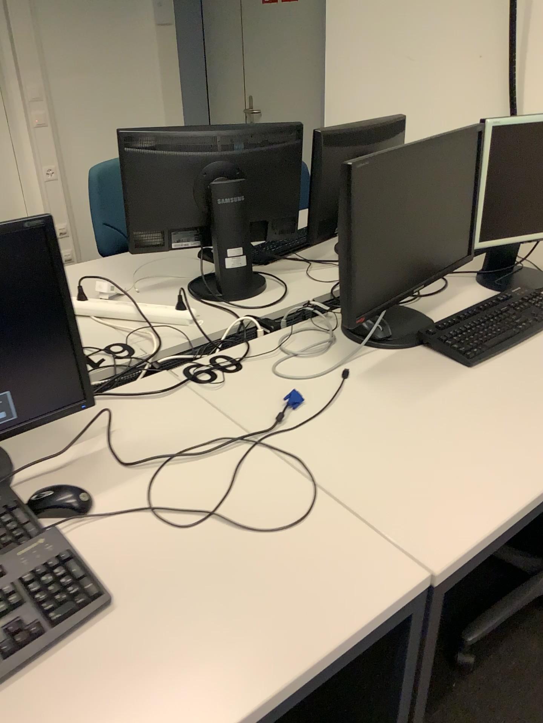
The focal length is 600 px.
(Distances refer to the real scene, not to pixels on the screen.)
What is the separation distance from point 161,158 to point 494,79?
135cm

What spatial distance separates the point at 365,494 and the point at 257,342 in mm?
625

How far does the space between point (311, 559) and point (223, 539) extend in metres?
0.14

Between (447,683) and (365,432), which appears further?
(447,683)

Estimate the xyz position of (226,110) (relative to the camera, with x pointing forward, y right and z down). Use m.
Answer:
(3.90, -0.29, -1.58)

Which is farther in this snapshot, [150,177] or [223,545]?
[150,177]

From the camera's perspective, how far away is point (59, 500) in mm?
1016

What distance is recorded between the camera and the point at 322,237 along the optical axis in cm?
209

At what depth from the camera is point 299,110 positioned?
3316 mm

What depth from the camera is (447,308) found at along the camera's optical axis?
169 centimetres

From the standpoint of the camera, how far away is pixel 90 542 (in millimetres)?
955

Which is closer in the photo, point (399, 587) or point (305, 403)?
point (399, 587)

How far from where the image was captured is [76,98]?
3.81m

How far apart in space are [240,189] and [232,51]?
7.94 ft

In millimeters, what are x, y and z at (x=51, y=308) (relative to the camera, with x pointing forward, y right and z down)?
(1044, -381, -80)

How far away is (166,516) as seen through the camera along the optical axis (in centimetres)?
100

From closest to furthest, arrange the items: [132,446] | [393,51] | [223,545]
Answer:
[223,545], [132,446], [393,51]

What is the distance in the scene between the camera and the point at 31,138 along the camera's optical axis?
3748mm

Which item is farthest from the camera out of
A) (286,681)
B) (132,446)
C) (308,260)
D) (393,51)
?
(393,51)

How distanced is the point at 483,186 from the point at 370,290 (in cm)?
51

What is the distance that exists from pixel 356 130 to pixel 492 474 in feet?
4.51

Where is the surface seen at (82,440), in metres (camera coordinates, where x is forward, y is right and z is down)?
(1.19, -0.37, 0.17)

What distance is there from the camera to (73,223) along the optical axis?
4020mm
